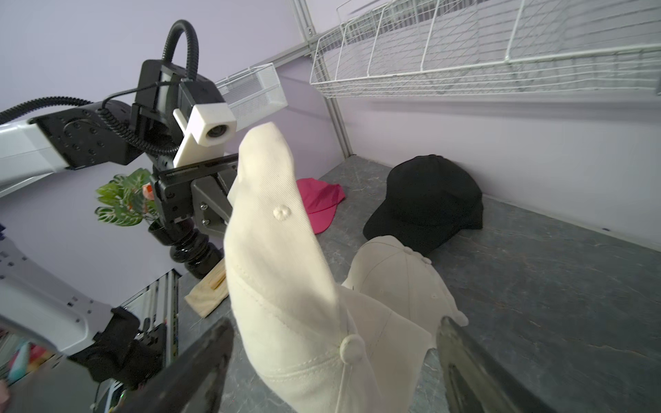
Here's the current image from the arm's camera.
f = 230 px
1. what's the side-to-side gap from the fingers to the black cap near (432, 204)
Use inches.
right: 6.9 inches
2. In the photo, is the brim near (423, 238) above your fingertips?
yes
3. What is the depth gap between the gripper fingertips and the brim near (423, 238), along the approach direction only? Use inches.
12.1 inches
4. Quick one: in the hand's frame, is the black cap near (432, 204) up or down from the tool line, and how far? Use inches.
down: 4.0 inches
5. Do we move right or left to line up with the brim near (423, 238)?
right
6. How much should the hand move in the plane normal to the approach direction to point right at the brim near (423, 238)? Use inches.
right: 6.8 inches / down: 6.8 inches
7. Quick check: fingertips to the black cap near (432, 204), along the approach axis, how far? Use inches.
12.1 inches
